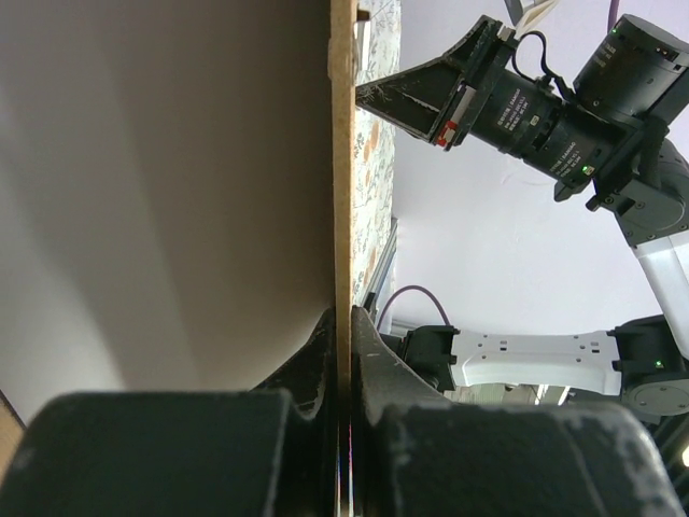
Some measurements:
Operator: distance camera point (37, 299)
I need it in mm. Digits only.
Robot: 129
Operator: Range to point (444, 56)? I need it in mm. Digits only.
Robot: 333
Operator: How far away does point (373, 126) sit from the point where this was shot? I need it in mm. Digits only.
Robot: 521
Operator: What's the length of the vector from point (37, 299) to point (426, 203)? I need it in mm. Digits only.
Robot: 723
